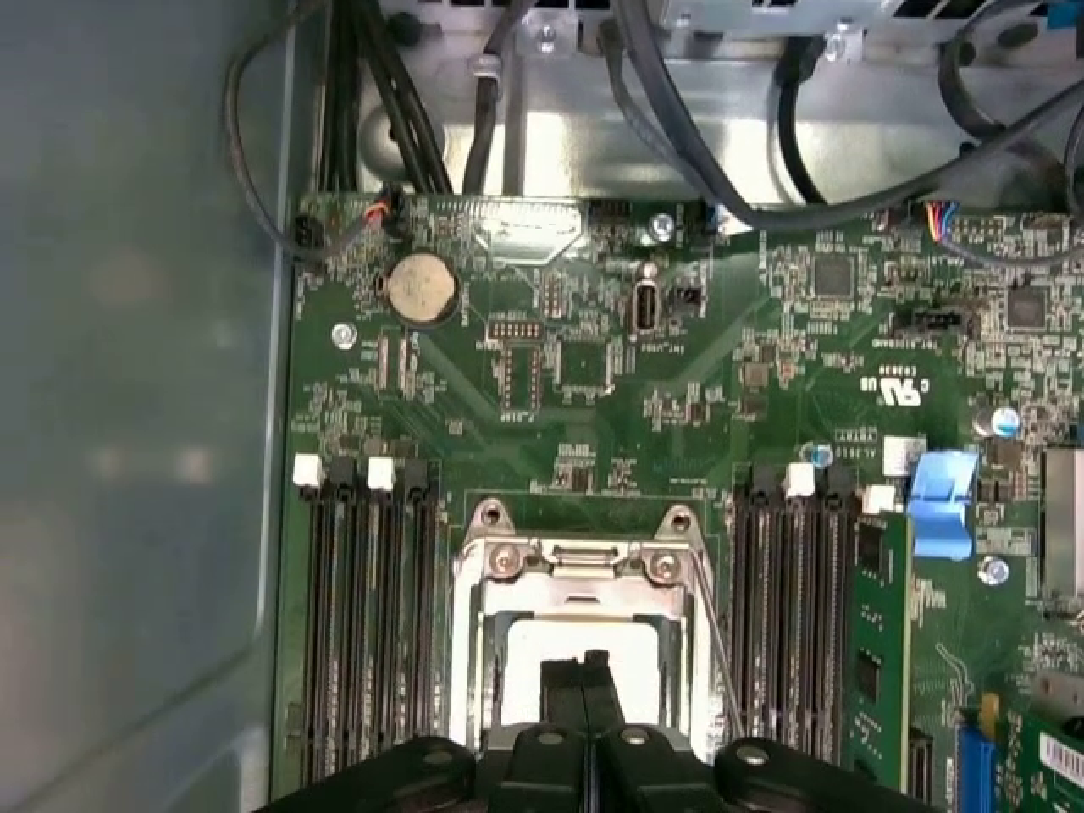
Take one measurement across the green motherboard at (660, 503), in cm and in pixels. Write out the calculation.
Physical span ≈ 22.5 cm
Edges: (285, 494), (1045, 513)
Span in pixels = √((1045 - 285)² + (513 - 494)²) = 760 px
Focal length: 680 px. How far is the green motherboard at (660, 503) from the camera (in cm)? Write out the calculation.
Depth = focal length × physical span / span in pixels = 680 × 22.5 / 760 = 20.1 cm
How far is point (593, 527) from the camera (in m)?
0.198
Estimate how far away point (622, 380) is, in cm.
20.0
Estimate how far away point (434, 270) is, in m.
0.197
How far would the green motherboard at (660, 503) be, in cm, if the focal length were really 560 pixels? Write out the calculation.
Depth = focal length × physical span / span in pixels = 560 × 22.5 / 760 = 16.6 cm
